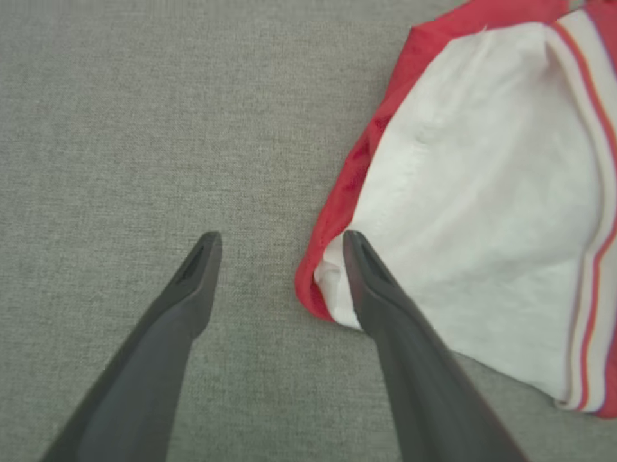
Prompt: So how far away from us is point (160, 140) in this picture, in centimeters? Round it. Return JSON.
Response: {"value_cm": 15}

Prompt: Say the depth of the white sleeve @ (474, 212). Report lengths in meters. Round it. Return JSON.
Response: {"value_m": 0.13}

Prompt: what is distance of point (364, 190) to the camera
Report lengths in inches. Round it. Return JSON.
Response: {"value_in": 5}

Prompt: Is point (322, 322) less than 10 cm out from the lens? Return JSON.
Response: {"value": false}

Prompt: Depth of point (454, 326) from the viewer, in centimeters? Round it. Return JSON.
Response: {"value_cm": 14}

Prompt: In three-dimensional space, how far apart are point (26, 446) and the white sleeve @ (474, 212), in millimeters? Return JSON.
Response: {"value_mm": 201}

